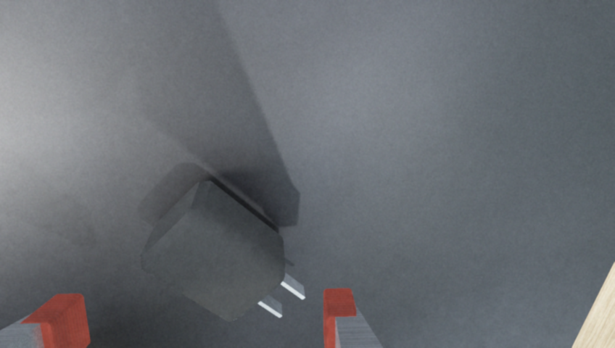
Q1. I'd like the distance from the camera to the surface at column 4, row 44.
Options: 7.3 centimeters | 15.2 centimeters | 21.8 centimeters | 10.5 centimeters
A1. 10.5 centimeters

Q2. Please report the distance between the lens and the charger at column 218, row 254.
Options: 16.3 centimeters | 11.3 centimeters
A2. 11.3 centimeters

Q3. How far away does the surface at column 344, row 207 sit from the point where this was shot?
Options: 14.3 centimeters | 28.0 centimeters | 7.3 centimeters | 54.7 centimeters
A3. 14.3 centimeters

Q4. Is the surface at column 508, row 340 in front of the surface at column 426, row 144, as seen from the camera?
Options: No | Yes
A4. No

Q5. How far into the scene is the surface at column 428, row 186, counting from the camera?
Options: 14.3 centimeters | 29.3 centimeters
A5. 14.3 centimeters

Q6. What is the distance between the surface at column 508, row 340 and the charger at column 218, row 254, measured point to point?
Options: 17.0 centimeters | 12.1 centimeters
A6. 17.0 centimeters

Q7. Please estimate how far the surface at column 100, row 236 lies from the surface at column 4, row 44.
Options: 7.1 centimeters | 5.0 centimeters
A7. 7.1 centimeters

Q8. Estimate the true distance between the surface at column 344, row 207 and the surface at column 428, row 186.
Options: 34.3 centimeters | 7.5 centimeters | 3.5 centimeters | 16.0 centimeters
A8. 3.5 centimeters

